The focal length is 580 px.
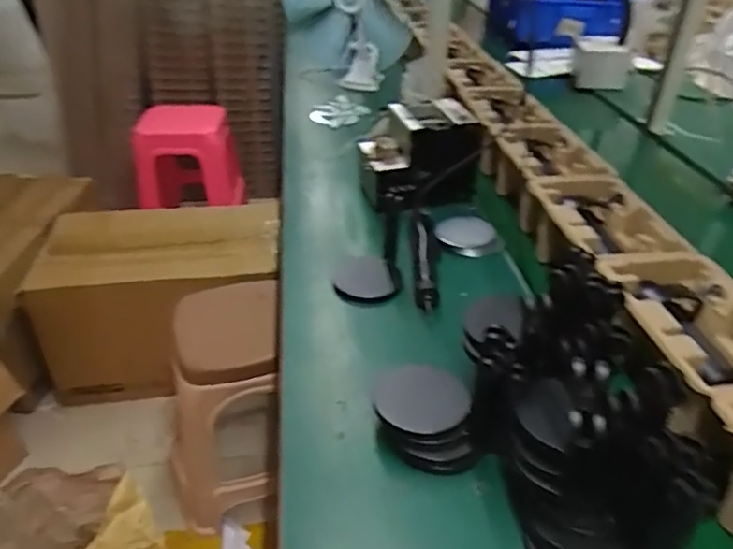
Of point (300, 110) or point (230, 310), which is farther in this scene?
point (300, 110)

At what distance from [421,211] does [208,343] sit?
61.8cm

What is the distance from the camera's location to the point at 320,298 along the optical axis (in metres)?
0.838

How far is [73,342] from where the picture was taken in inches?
57.52

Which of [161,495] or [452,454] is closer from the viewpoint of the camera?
[452,454]

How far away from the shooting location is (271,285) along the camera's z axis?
128.2cm

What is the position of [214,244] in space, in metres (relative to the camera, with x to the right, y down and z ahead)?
(-0.415, -0.082, 1.587)

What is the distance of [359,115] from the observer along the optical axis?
141.4cm

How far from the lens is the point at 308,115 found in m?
1.399

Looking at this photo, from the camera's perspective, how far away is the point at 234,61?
2244 millimetres

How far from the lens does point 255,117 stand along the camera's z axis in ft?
7.900

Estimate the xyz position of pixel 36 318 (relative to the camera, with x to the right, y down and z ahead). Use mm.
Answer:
(-811, 108, 1422)

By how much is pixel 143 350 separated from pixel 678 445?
1.346 metres

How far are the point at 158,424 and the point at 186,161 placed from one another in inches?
43.42

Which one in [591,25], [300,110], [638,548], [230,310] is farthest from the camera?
[591,25]

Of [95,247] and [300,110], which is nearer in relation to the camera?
[300,110]

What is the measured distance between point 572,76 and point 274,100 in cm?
113.4

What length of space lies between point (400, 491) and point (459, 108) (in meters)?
0.657

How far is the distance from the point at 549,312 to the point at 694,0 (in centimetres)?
104.0

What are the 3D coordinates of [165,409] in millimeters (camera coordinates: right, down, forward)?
(-551, 369, 1585)

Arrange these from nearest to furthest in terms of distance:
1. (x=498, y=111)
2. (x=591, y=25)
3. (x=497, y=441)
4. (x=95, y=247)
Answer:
(x=497, y=441) → (x=498, y=111) → (x=95, y=247) → (x=591, y=25)

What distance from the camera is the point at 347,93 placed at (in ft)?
4.958

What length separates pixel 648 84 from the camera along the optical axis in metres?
1.508
